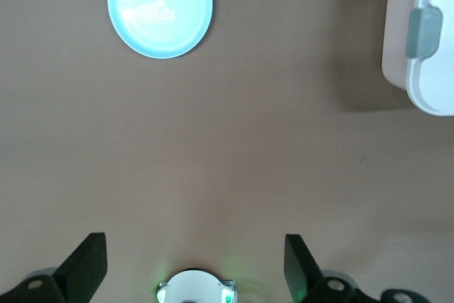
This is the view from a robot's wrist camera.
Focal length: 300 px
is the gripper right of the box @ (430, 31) no
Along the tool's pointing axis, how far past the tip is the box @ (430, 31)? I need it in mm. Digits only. 253
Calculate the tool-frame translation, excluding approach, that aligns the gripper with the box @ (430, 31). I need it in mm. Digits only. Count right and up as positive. (299, 180)
